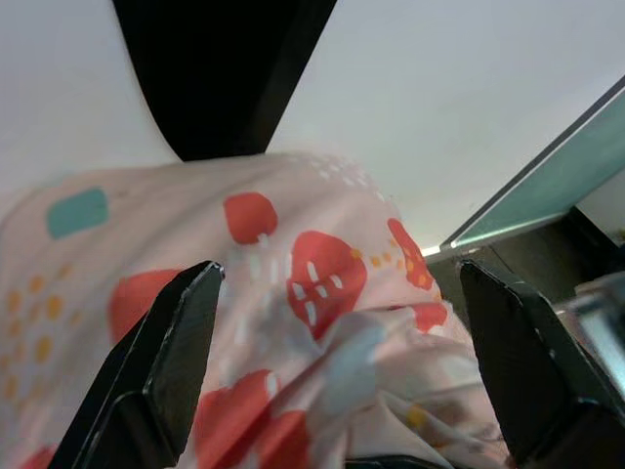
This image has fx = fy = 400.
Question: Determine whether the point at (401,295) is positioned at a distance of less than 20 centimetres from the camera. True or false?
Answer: false

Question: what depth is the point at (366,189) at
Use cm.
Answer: Somewhere near 37.9 centimetres.

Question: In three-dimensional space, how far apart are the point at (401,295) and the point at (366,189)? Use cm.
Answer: They're about 11.7 centimetres apart.

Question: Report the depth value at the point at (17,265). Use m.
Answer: Somewhere near 0.256 metres.

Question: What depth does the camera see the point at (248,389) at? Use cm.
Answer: I'd say 21.5 centimetres.

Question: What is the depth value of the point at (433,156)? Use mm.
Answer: Somewhere near 690 millimetres.

